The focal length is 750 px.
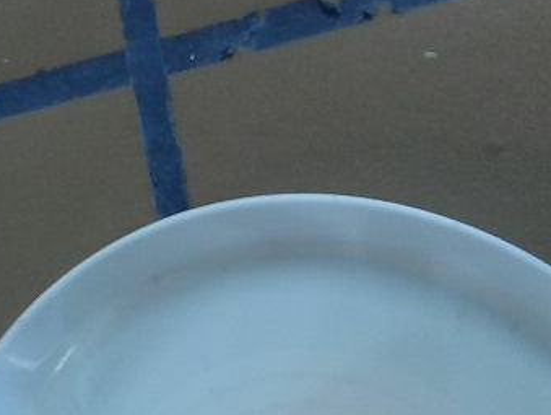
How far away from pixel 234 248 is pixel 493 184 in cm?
6.1

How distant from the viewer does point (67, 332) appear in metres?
0.184

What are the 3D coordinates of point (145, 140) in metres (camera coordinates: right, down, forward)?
(-0.034, -0.017, 0.195)

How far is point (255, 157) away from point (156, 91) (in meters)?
0.032

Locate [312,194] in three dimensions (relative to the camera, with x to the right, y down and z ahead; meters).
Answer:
(0.008, -0.003, 0.168)

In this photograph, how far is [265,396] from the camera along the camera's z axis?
0.592 ft

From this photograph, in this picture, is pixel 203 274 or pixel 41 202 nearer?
pixel 203 274

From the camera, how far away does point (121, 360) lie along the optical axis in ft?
0.610

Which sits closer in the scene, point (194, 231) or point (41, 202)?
point (194, 231)

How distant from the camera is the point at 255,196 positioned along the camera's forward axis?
17.1 cm

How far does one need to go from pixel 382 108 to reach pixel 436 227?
35 mm

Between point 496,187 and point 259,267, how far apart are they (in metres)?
0.058

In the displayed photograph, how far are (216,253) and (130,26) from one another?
0.066m

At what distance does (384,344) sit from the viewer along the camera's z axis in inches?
6.89

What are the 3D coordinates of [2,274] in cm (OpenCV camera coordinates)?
(-7.4, 1.8, 20.2)

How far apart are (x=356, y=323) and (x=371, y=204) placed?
0.030 metres

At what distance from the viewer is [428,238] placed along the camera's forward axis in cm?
16.5

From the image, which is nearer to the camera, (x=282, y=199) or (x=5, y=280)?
(x=282, y=199)

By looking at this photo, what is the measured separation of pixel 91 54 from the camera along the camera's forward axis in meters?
0.200

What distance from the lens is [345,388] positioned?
0.177m

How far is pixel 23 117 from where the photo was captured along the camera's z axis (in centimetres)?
20.3
